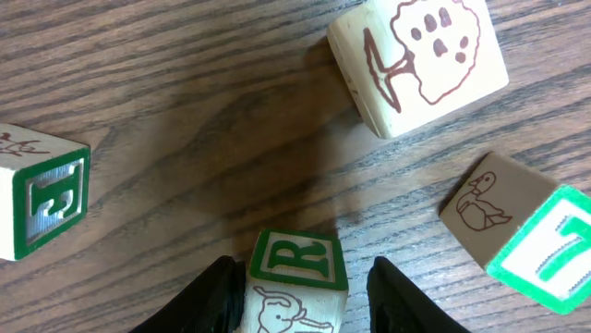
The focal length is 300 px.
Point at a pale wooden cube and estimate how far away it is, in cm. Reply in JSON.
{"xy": [515, 216], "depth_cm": 7.8}
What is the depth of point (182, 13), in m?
0.092
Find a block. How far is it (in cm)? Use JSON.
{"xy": [43, 160], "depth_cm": 8.8}
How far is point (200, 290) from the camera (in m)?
0.070
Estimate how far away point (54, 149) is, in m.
0.096
